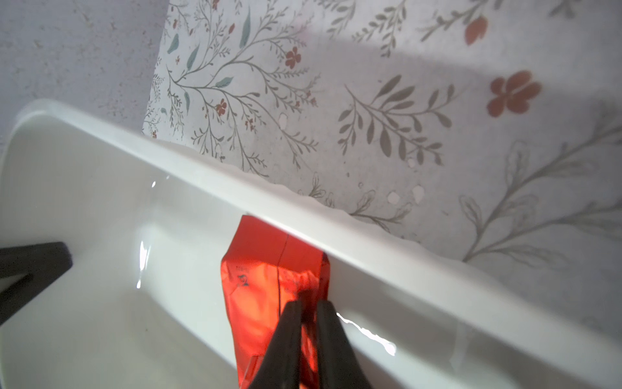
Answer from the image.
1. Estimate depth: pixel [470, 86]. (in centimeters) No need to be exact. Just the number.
10
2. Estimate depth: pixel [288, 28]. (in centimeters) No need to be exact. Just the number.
16
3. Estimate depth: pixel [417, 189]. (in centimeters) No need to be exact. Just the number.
11
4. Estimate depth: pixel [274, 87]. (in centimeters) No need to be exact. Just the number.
17
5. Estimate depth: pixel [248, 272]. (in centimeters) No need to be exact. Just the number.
10
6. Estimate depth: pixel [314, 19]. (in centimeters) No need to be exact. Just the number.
15
